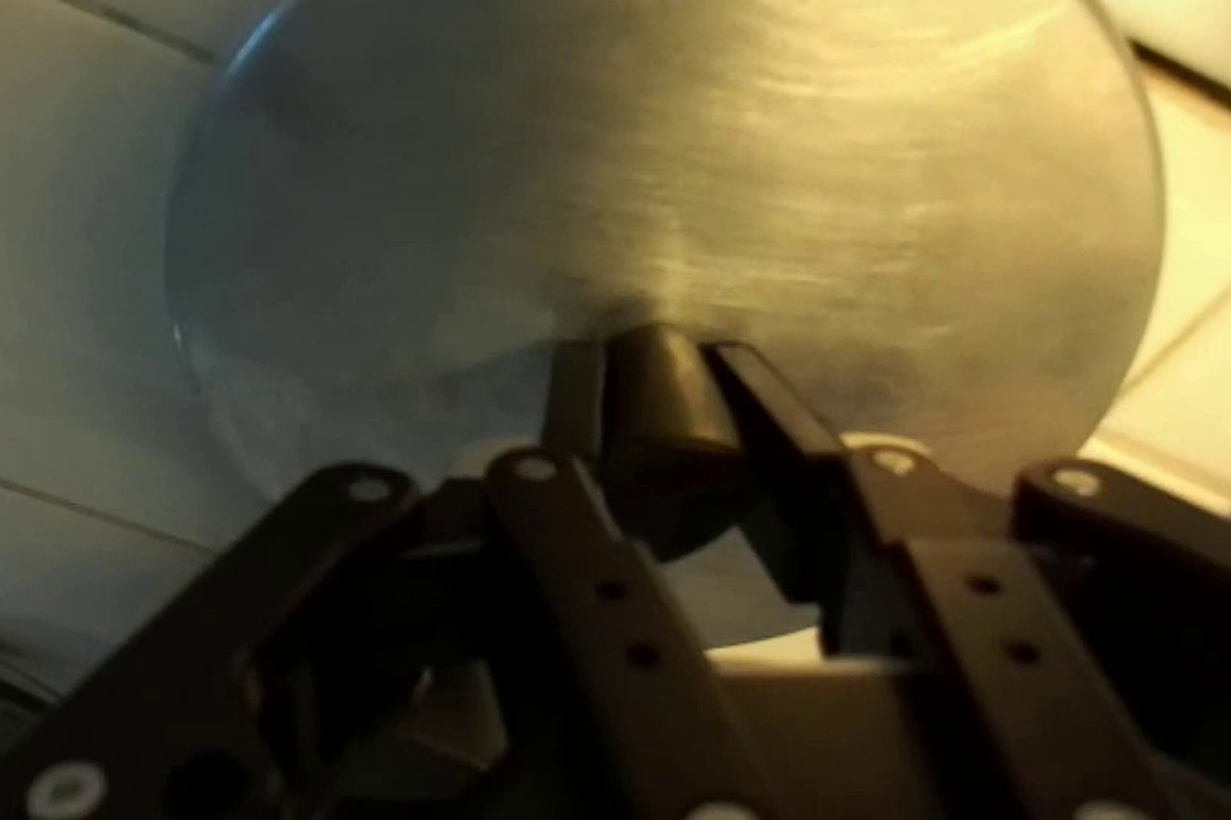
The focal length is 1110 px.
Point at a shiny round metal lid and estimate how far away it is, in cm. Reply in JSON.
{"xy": [679, 71], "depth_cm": 14.4}
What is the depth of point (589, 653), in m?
0.089
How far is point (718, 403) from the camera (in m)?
0.150
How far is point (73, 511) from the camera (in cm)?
23.8
